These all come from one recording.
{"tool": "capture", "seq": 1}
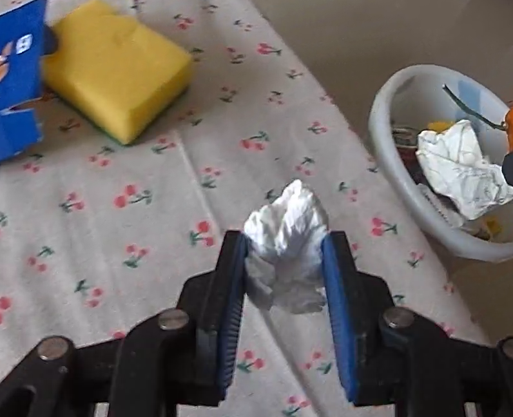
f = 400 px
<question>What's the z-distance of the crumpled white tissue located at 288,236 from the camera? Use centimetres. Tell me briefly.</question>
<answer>Estimated at 11.3 centimetres.</answer>
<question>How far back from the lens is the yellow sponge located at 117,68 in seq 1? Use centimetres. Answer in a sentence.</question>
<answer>The yellow sponge located at 117,68 in seq 1 sits about 19.2 centimetres away.</answer>
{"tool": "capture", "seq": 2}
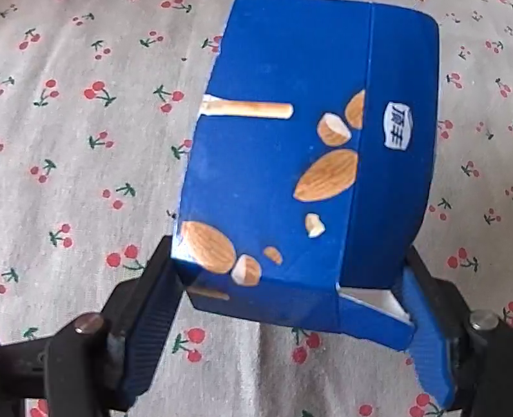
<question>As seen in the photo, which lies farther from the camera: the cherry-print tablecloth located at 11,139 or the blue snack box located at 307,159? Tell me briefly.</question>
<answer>Probably the cherry-print tablecloth.</answer>
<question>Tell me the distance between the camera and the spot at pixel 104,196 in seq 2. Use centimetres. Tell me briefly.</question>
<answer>I'd estimate 16.3 centimetres.</answer>
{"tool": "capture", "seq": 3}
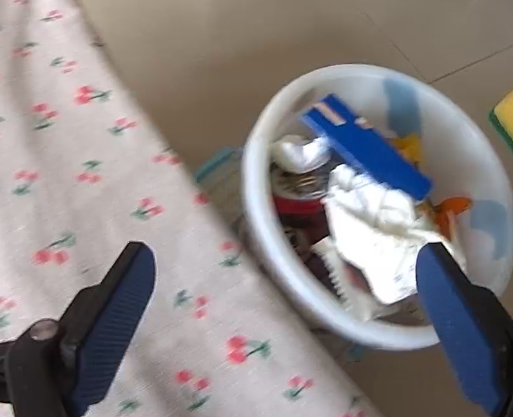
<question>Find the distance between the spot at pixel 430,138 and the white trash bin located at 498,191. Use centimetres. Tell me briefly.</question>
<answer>It's about 7.1 centimetres.</answer>
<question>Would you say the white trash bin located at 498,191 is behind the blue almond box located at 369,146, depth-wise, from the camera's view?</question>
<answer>Yep</answer>
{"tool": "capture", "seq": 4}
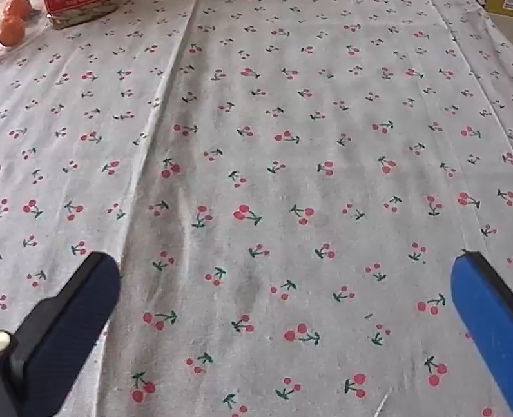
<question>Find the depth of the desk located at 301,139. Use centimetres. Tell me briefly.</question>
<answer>Looks like 29.5 centimetres.</answer>
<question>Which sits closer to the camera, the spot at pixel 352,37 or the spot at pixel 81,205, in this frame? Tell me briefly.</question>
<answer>The spot at pixel 81,205 is the nearer one.</answer>
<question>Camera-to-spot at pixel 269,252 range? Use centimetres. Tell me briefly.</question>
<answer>About 24.1 centimetres.</answer>
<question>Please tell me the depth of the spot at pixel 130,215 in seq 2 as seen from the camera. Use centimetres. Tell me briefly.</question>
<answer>I'd estimate 16.1 centimetres.</answer>
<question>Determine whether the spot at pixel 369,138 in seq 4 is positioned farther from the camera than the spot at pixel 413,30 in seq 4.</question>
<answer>Nope</answer>
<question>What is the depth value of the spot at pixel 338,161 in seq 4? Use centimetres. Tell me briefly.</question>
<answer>Looks like 28.1 centimetres.</answer>
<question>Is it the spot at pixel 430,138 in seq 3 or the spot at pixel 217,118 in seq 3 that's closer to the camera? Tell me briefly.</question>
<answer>The spot at pixel 430,138 in seq 3 is nearer.</answer>
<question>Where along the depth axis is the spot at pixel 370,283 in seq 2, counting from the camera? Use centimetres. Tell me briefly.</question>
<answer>Looks like 9.4 centimetres.</answer>
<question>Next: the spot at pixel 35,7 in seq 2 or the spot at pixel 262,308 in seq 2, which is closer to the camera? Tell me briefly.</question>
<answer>Should be the spot at pixel 262,308 in seq 2.</answer>
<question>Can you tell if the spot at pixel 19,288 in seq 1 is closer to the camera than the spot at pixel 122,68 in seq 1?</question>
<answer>Yep</answer>
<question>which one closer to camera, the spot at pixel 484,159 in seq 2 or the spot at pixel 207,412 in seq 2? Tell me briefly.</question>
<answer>The spot at pixel 207,412 in seq 2 is in front.</answer>
